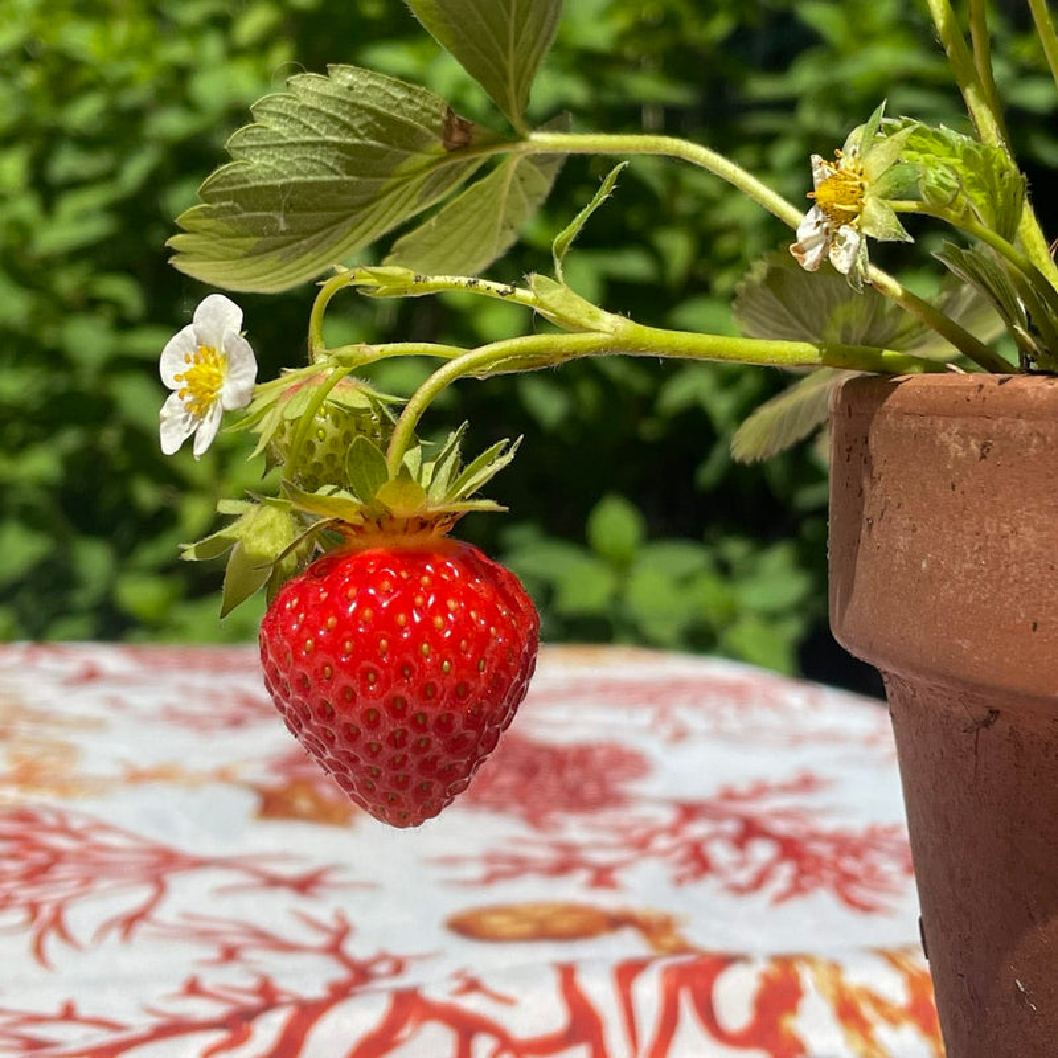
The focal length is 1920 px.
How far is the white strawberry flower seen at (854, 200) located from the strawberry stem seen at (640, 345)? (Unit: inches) roughly 1.2 inches
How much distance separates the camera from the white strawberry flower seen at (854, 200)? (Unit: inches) roughly 8.7 inches
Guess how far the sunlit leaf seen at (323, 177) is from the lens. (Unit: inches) roughly 9.5 inches
